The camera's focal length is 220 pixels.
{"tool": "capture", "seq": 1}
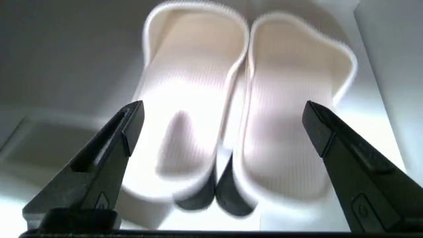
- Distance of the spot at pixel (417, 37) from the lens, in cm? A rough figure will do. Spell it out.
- Twenty-three centimetres
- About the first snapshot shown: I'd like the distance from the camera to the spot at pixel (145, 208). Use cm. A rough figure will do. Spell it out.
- Thirty-six centimetres
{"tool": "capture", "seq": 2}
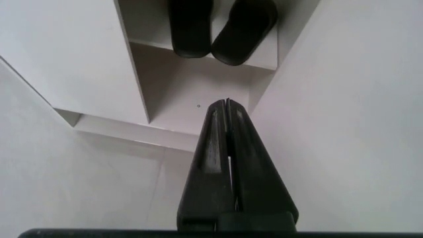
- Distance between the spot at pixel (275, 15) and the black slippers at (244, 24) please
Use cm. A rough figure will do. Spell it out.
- Seven centimetres
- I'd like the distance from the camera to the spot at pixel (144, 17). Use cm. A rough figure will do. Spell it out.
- Forty-five centimetres
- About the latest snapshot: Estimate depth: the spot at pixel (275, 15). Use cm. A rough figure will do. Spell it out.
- Forty-five centimetres
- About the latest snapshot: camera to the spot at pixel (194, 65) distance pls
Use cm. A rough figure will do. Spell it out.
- Sixty-seven centimetres
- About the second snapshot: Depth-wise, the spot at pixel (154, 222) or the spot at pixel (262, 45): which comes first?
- The spot at pixel (262, 45)
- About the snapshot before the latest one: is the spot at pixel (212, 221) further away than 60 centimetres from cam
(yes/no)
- No
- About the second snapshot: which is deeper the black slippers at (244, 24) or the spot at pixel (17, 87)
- The spot at pixel (17, 87)
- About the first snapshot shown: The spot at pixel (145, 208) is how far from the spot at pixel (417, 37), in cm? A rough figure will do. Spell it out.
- Forty-two centimetres
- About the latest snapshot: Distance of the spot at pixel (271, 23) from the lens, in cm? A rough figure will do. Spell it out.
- Forty-five centimetres
